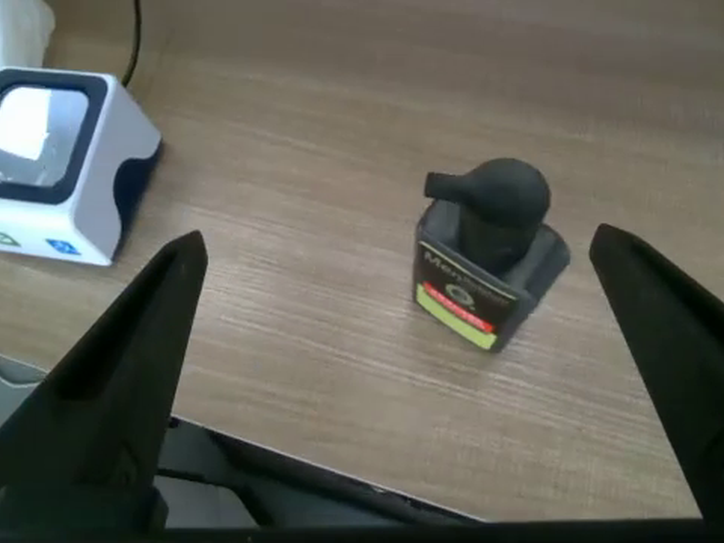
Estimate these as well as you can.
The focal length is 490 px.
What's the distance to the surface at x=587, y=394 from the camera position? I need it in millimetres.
Somewhere near 293 mm.
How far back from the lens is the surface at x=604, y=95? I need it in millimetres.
It's about 378 mm away.
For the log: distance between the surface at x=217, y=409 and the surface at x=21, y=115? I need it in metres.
About 0.227 m.
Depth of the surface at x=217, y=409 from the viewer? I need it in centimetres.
Roughly 30.0 cm from the viewpoint.
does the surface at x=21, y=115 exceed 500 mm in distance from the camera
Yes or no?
no
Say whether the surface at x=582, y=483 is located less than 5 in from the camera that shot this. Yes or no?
no
